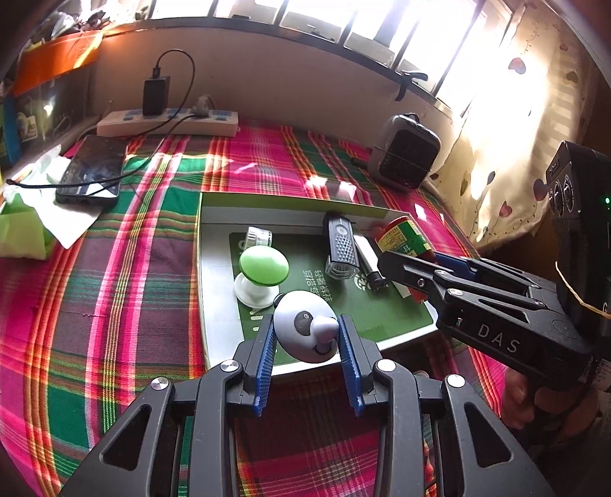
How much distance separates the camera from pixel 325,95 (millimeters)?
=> 423 millimeters
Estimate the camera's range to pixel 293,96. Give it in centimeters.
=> 41.3 centimeters
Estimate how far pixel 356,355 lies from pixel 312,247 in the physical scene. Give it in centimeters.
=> 14.9 centimeters
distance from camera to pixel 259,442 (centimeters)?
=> 10.7 centimeters
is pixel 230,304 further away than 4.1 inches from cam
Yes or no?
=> yes
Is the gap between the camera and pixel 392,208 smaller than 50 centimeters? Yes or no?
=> yes
